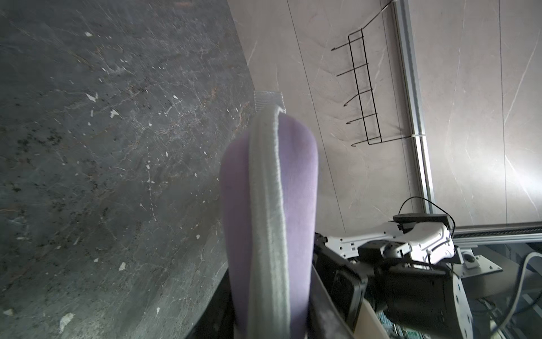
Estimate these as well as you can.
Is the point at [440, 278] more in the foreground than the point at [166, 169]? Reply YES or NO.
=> YES
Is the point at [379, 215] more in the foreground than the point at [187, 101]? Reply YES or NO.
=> NO
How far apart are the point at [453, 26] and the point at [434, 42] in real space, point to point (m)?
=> approximately 0.049 m
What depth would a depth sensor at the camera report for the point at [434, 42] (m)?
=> approximately 0.541 m
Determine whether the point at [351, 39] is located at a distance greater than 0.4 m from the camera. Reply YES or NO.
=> YES
